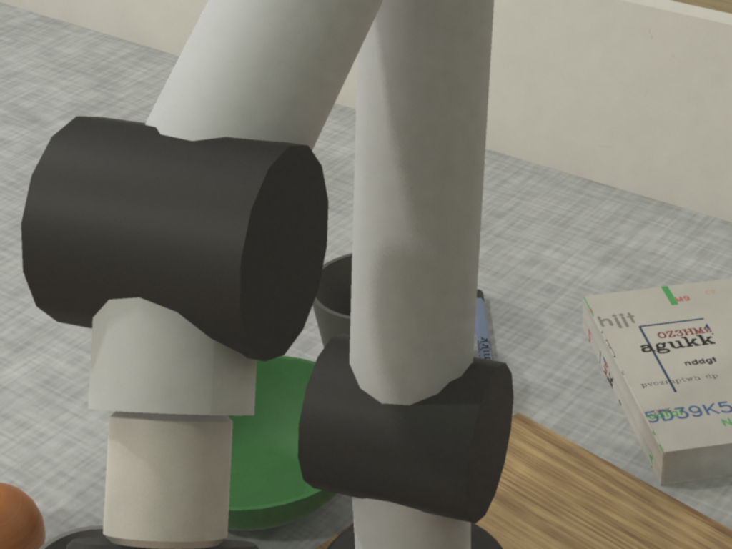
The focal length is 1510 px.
the spot at pixel <53, 462> camera range ... 1.026 meters
distance from camera to the spot at pixel <526, 319> ... 1.147 meters
the spot at pixel <241, 449> depth from viewpoint ... 1.022 meters
the spot at pixel <36, 526> vs the spot at pixel <583, 214> closest ... the spot at pixel <36, 526>
the spot at pixel <71, 427>/the spot at pixel <1, 487> farther from lens ... the spot at pixel <71, 427>
